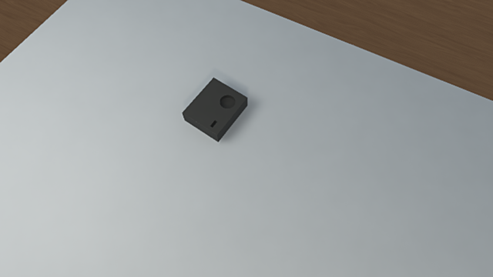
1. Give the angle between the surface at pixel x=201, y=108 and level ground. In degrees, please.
approx. 0°
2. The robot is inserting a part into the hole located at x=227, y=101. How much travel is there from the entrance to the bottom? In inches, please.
approx. 0.3 in
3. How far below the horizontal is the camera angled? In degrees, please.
approx. 65°
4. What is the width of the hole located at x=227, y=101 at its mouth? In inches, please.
approx. 0.9 in
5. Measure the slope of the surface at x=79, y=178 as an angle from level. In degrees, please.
approx. 0°
